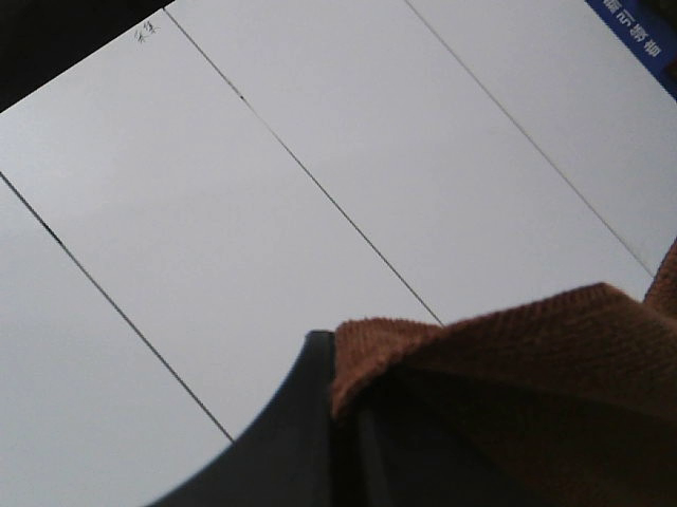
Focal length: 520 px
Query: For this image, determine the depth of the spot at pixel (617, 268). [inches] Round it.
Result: 37 inches
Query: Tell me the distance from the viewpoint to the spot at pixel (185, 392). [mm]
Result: 733 millimetres
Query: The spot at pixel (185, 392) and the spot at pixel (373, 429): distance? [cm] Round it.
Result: 72 centimetres
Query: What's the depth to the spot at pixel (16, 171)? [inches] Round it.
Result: 29 inches
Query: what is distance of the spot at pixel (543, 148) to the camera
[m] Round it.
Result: 0.95 metres
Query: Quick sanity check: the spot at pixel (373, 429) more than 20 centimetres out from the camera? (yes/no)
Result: no
